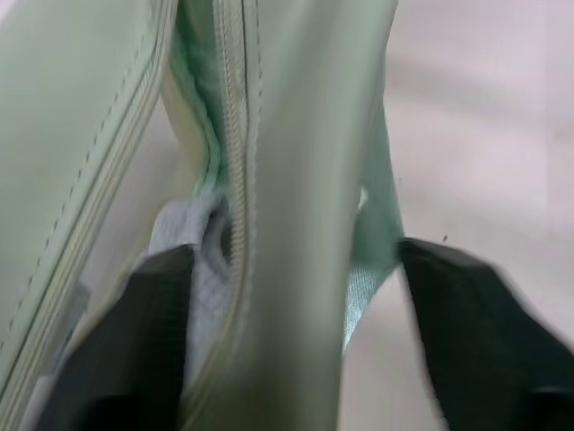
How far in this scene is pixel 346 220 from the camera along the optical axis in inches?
3.35

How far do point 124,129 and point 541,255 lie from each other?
0.20 meters

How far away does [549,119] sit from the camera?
0.805 feet

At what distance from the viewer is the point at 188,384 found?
72mm

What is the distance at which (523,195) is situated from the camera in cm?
22.8

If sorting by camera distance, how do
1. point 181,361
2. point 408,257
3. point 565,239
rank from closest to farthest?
point 181,361 → point 408,257 → point 565,239

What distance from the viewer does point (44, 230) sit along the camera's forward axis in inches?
3.42

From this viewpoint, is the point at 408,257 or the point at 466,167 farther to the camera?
the point at 466,167

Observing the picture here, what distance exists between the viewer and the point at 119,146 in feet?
0.32

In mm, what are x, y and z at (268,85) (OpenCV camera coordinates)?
(-4, -26, 89)

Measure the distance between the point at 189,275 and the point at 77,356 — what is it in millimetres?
23

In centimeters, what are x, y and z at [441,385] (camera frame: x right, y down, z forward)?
(2.6, 2.9, 7.6)

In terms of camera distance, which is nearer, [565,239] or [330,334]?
[330,334]

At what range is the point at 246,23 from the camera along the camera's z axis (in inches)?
3.50

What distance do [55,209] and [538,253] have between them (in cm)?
20.8

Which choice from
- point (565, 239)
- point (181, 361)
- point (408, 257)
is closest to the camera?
point (181, 361)

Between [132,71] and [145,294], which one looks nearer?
[145,294]

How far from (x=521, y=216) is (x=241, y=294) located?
0.622ft

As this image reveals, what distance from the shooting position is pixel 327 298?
0.08 metres

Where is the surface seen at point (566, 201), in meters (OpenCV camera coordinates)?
(0.136, -0.006, 0.224)

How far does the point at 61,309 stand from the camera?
0.08 meters

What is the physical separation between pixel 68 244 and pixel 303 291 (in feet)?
0.16
